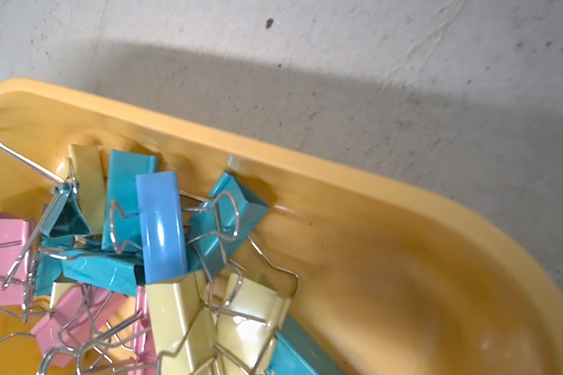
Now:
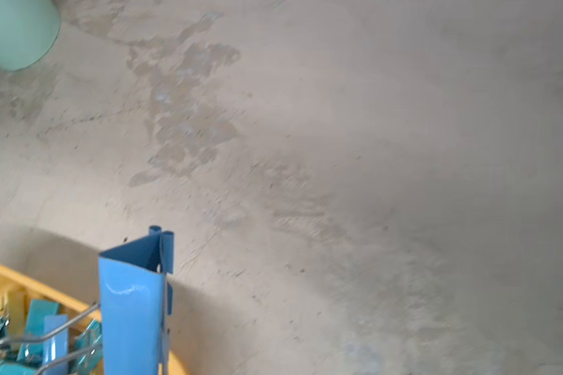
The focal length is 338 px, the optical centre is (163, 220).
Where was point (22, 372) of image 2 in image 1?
[112, 268]
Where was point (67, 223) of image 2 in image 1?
[152, 18]
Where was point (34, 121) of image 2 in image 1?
out of view
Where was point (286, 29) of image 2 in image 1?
out of view
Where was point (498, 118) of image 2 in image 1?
out of view
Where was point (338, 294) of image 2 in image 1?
out of view
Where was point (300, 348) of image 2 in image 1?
out of view
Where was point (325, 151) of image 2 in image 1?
out of view
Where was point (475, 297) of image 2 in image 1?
out of view
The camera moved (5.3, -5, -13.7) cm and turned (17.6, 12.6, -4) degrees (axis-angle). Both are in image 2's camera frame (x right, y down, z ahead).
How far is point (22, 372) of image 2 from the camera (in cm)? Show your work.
Match in image 1: (112, 268)
Lens distortion: small, but non-square pixels can throw off triangulation
Depth by eye ~ 28.7 cm
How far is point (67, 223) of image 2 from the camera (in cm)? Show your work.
Match in image 1: (152, 18)
Lens distortion: small, but non-square pixels can throw off triangulation
Depth by eye ~ 35.3 cm
